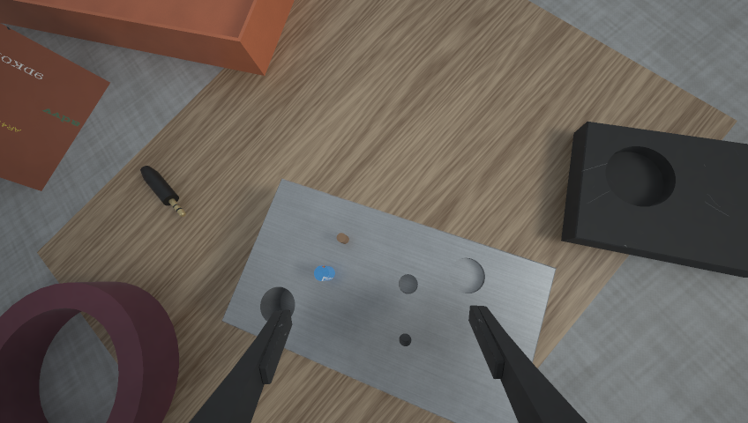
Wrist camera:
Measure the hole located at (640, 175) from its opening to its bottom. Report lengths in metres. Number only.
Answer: 0.007
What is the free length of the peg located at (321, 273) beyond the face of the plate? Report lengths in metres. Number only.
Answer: 0.011
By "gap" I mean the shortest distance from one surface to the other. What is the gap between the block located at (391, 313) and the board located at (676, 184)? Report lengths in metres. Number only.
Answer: 0.024
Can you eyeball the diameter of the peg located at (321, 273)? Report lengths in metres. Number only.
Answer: 0.007
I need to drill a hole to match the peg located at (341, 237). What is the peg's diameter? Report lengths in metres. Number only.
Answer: 0.004
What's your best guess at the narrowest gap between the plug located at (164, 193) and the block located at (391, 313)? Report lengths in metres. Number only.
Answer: 0.065
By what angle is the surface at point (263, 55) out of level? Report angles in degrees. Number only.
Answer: 90
